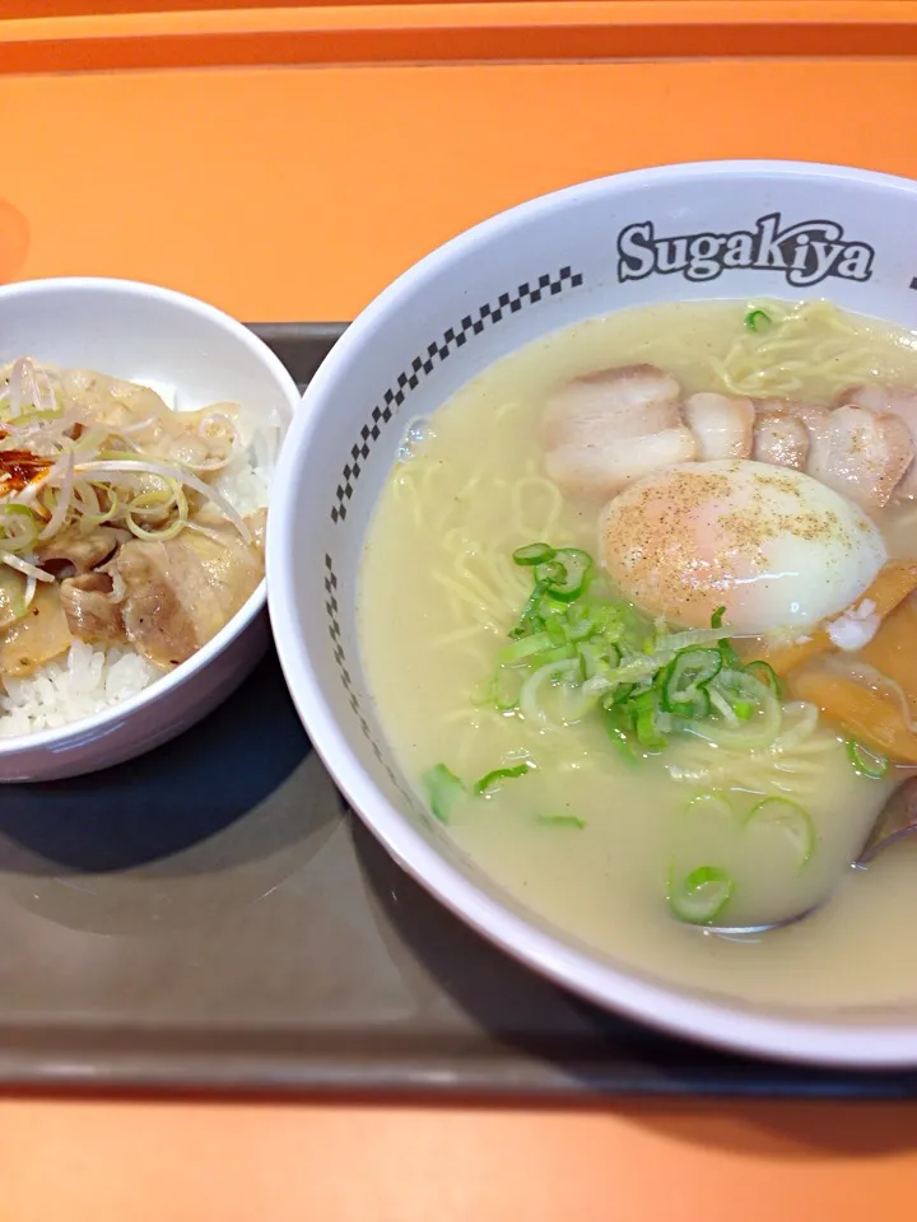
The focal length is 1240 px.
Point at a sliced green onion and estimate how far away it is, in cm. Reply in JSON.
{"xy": [689, 681], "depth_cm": 23.3}
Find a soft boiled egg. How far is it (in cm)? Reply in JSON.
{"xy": [739, 546], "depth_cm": 24.8}
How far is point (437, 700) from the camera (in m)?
0.242
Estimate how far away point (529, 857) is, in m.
0.223
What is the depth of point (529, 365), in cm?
28.8
